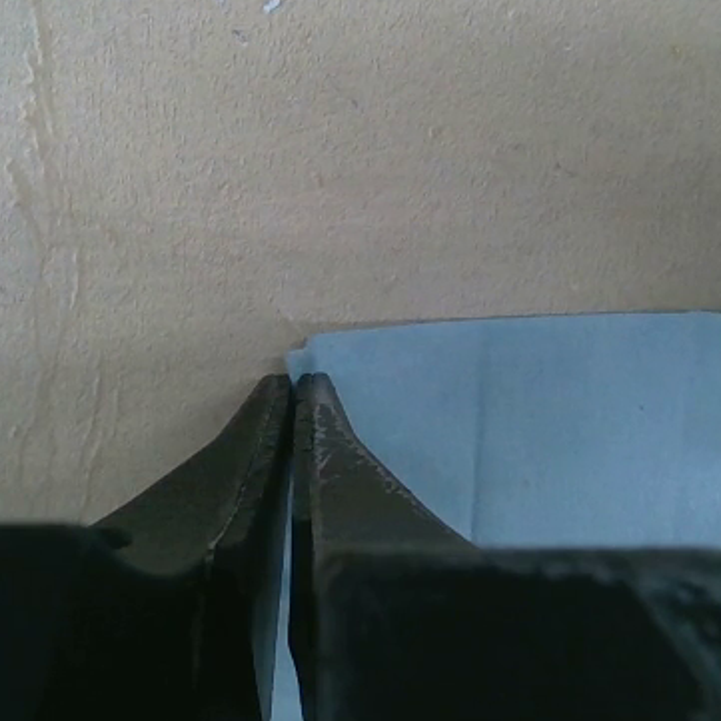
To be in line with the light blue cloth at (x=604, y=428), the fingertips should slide 0.066 meters to the right.
